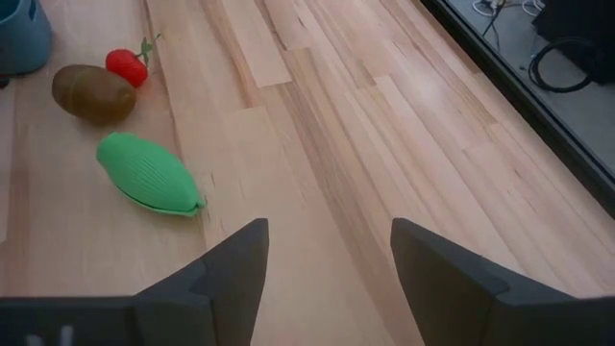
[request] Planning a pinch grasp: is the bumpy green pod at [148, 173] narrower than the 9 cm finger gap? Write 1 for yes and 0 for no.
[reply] 1
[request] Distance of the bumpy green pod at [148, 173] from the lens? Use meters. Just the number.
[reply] 0.238
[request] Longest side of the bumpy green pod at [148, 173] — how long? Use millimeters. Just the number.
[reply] 92
